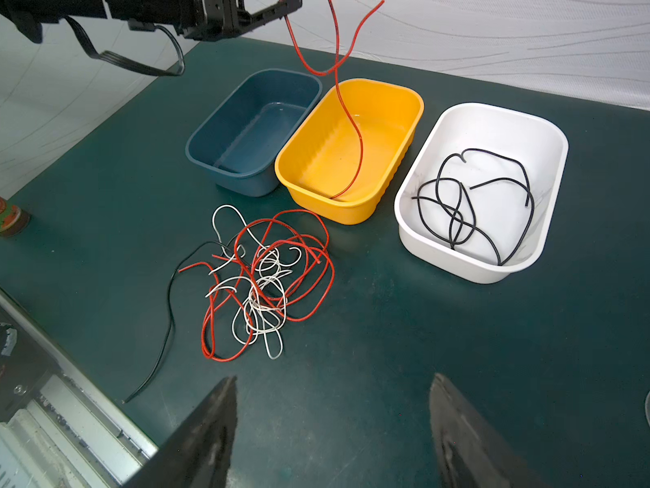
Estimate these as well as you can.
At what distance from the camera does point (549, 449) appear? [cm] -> approximately 25.6 centimetres
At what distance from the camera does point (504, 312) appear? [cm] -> approximately 31.8 centimetres
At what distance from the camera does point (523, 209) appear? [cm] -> approximately 36.7 centimetres
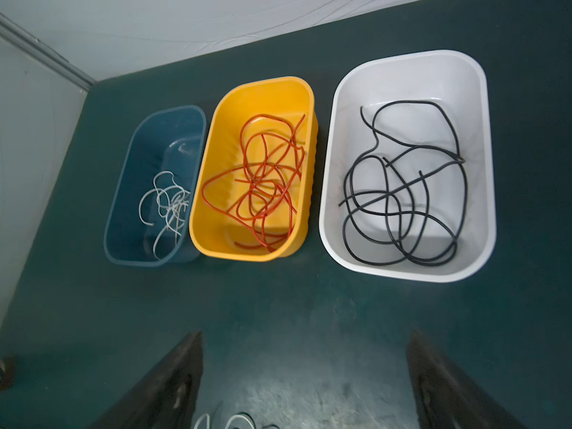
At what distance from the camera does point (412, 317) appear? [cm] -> approximately 26.3 centimetres
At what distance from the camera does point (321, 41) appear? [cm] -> approximately 41.9 centimetres
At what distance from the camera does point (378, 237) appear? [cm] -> approximately 29.4 centimetres
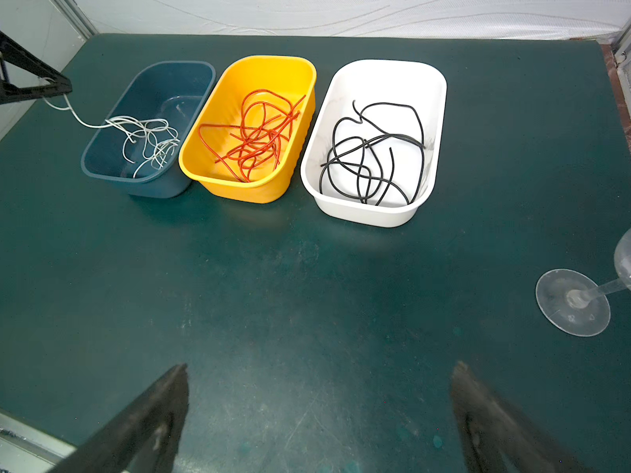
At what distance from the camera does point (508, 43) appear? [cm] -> approximately 46.2 centimetres
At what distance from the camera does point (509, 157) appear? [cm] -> approximately 37.1 centimetres
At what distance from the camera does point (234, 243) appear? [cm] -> approximately 38.6 centimetres
